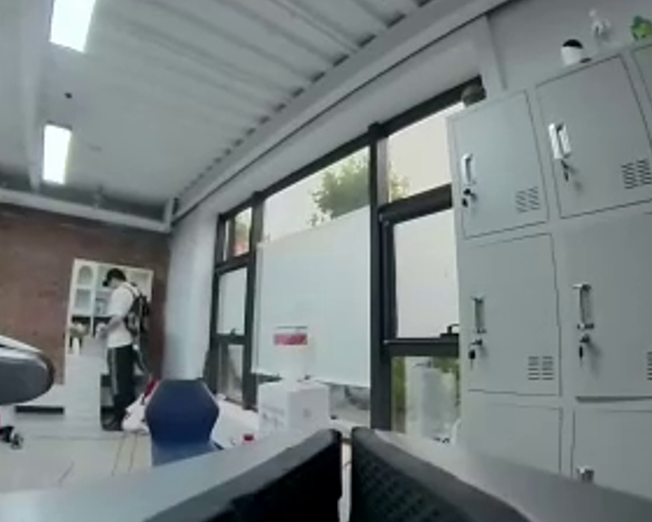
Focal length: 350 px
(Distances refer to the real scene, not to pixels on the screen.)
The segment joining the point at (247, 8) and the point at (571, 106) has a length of 190 cm.
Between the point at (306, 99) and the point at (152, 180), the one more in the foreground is the point at (306, 99).
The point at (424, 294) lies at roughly 203 cm from the camera.
